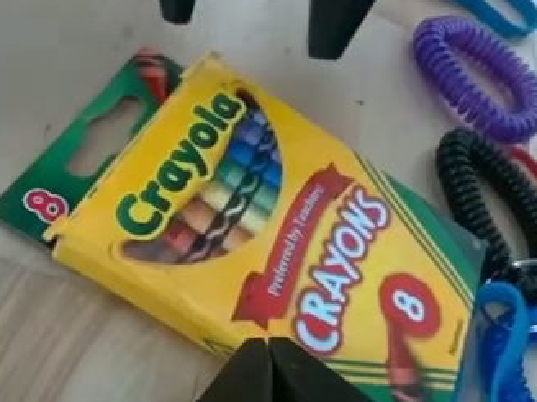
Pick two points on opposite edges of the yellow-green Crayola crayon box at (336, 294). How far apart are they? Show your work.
Real size: about 9.6 cm
Edge pixels: (124, 149), (457, 376)
Size in the image = sqrt((457 - 124)^2 + (376 - 149)^2) = 403 px
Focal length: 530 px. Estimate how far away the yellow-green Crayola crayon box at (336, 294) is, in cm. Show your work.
Depth = focal length * real size / size in the image = 530 * 9.6 / 403 = 12.6 cm
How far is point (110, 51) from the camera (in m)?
0.15
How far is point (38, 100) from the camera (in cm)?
13.3
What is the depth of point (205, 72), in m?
0.14
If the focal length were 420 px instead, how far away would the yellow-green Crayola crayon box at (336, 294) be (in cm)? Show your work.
Depth = focal length * real size / size in the image = 420 * 9.6 / 403 = 10.0 cm
